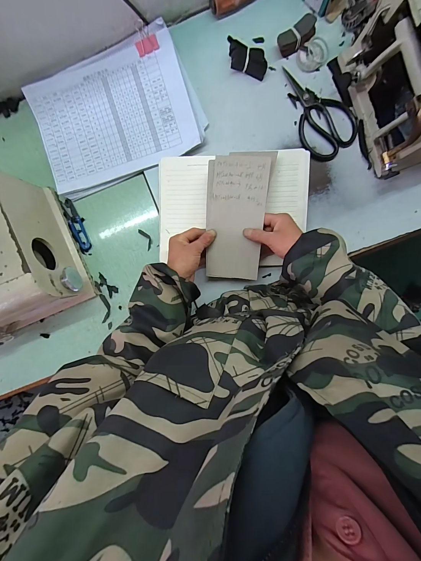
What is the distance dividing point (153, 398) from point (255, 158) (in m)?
0.393

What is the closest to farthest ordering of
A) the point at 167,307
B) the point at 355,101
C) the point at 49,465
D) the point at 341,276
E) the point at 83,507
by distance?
1. the point at 83,507
2. the point at 49,465
3. the point at 341,276
4. the point at 167,307
5. the point at 355,101

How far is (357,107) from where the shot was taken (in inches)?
18.91

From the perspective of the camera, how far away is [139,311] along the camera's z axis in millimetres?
390

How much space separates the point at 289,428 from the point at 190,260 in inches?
12.70

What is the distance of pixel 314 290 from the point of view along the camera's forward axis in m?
0.371

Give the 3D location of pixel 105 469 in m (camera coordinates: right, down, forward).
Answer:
(-0.071, 0.127, 0.174)

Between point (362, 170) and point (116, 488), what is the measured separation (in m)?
0.596

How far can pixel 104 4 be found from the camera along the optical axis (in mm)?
434

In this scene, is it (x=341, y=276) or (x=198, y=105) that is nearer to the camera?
(x=341, y=276)

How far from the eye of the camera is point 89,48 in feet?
1.585

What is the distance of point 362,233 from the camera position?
50.3cm

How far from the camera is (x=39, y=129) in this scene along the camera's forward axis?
0.514 metres

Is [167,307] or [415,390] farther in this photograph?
[167,307]

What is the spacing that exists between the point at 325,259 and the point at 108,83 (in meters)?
0.517

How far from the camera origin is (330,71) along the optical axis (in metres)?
0.490

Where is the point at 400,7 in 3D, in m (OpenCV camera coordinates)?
(0.274, -0.394, 0.373)

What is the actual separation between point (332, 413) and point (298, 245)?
0.909 ft

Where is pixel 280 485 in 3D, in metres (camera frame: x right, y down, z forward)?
(0.032, 0.094, 0.118)

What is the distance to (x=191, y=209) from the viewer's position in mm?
510

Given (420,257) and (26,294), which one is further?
(420,257)

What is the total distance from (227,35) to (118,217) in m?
0.406

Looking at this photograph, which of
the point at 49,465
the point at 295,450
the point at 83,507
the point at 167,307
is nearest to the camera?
the point at 295,450
